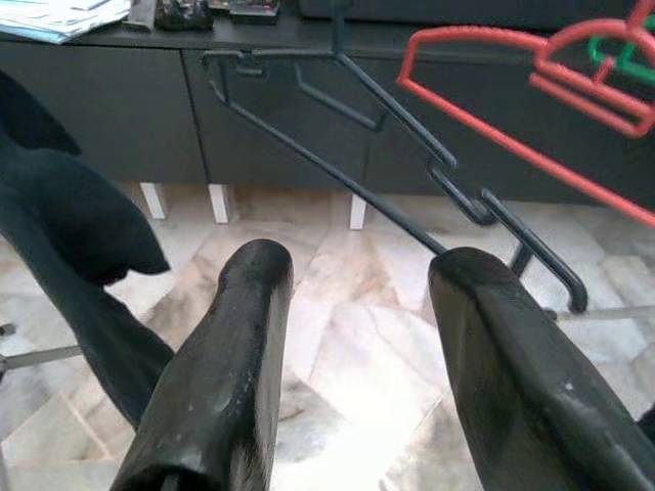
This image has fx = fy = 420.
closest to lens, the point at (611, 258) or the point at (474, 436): the point at (474, 436)
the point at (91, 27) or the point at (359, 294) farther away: the point at (359, 294)
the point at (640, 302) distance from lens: 1046 millimeters
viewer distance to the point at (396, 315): 1003 millimeters
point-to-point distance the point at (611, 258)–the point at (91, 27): 1373 millimeters
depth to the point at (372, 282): 1071 millimeters
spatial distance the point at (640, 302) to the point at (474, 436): 1236 millimeters
